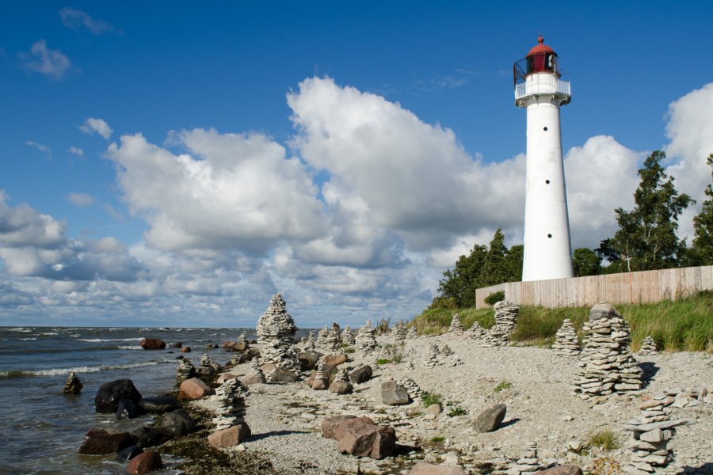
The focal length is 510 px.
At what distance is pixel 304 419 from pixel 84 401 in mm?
10700

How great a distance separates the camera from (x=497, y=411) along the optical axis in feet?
36.2

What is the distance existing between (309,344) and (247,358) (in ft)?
14.1

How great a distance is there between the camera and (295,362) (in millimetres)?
22109

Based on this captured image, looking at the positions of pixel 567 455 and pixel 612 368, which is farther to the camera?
pixel 612 368

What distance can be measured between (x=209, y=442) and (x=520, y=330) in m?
15.1

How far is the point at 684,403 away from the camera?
952cm

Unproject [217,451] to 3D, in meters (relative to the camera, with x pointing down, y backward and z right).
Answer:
(4.87, -11.59, -3.16)

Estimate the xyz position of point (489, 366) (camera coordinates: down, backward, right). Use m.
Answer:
(4.31, -17.08, 4.47)

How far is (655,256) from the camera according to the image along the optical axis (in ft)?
110

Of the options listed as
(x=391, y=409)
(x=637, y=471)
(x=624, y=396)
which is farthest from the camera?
(x=391, y=409)

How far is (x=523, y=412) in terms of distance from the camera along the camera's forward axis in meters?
11.7

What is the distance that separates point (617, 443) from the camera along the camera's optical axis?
9.07 meters

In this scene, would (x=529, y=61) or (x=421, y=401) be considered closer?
(x=421, y=401)

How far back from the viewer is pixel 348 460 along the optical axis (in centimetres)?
1030

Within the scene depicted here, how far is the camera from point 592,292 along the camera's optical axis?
25016 millimetres

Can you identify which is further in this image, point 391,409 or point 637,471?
point 391,409

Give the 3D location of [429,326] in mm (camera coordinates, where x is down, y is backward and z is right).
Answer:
(6584, -37656, 5413)

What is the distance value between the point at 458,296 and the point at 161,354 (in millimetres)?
29201

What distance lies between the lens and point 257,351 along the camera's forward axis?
138 ft

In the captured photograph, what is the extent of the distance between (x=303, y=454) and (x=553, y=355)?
32.8 ft

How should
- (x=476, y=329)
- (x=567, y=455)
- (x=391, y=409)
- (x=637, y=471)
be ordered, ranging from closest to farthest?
(x=637, y=471)
(x=567, y=455)
(x=391, y=409)
(x=476, y=329)

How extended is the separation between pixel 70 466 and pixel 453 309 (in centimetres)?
3452
